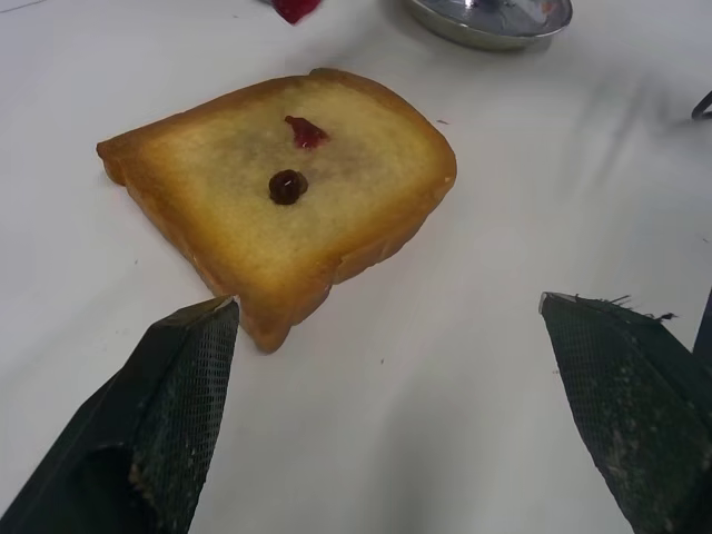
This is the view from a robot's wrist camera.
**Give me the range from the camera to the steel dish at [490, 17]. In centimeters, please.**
33.3

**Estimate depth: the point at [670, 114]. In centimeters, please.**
30.5

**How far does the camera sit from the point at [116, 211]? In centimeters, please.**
18.5

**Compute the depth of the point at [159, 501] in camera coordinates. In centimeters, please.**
6.3

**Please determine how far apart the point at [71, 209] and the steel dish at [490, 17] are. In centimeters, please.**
31.8

